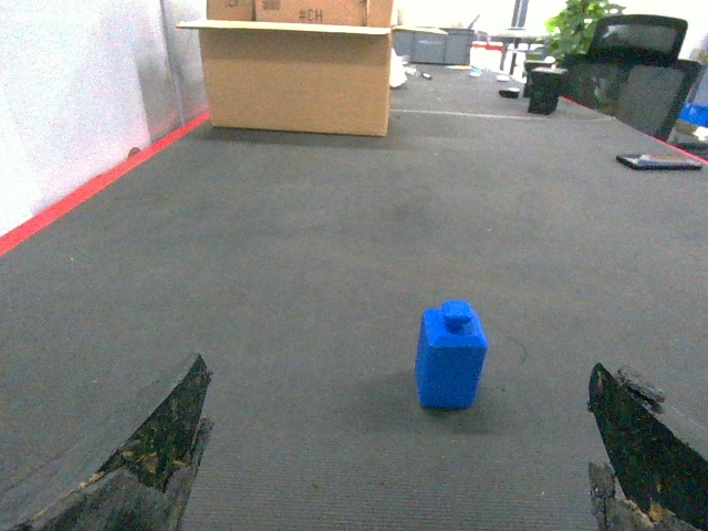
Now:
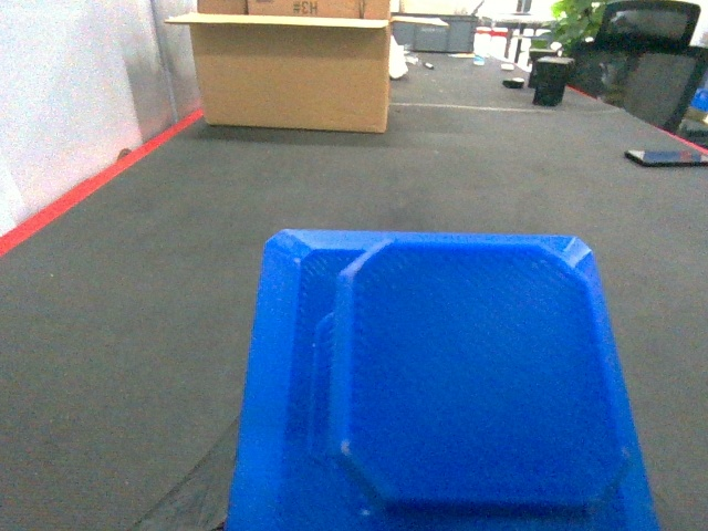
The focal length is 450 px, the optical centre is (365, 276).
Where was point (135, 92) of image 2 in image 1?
[145, 93]
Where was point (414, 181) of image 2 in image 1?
[415, 180]
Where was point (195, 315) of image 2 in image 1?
[210, 295]
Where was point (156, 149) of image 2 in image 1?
[164, 149]
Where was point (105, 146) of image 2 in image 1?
[116, 145]
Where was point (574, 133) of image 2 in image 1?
[568, 139]
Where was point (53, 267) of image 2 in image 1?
[72, 252]
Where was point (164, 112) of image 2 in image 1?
[171, 114]
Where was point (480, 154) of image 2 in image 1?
[478, 156]
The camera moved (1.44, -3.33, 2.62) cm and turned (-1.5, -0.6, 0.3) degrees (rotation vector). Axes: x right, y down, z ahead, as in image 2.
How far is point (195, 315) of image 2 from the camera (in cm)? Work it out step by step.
In image 1: (210, 295)
Lens distortion: small
With the camera's turn undone = (210, 295) rotated by (1.5, 0.6, -0.3) degrees = (215, 284)
Shift in y = 284 − 315 = -31 px
Pixels from centre = 284 − 276 = 8 px
Depth = (focal length × move down − pixels from centre × move ahead) ÷ shift = (450 × (-3.33) − 8 × 2.62) ÷ (-31) = (-1498.5 − 20.96) ÷ (-31) = -1519.46 ÷ (-31) = 49.0 cm
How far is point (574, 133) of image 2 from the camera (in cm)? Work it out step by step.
In image 1: (568, 139)
Lens distortion: small
With the camera's turn undone = (568, 139) rotated by (1.5, 0.6, -0.3) degrees = (575, 124)
Shift in y = 124 − 133 = -9 px, too small to triangulate
Estimated depth ≈ 119.1 cm
